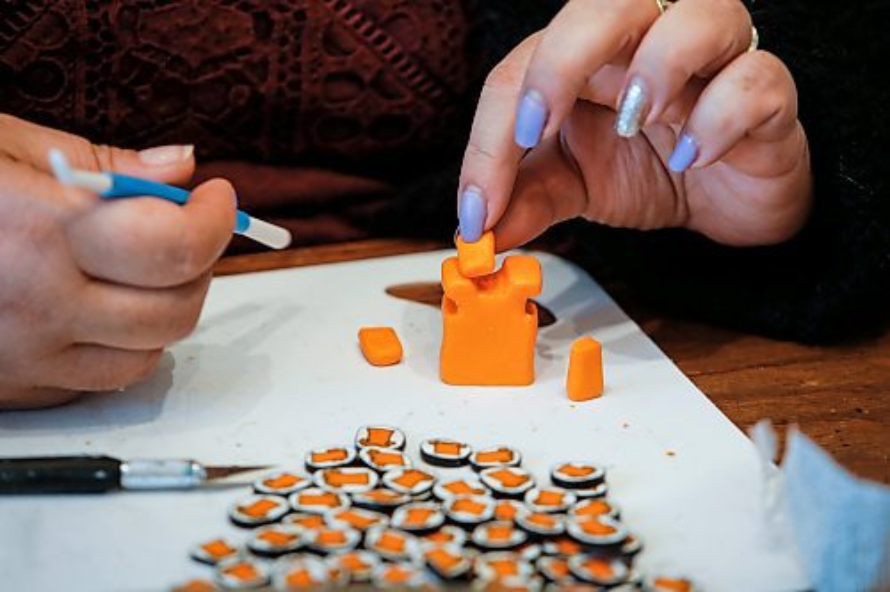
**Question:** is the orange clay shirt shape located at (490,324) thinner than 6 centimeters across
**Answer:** Yes.

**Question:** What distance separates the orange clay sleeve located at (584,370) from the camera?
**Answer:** 60.1 centimeters.

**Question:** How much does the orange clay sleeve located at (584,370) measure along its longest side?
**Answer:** 1.9 centimeters.

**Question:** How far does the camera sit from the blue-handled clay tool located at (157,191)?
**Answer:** 56.7 centimeters.

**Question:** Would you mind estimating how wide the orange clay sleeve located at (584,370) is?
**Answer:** 1.1 centimeters.

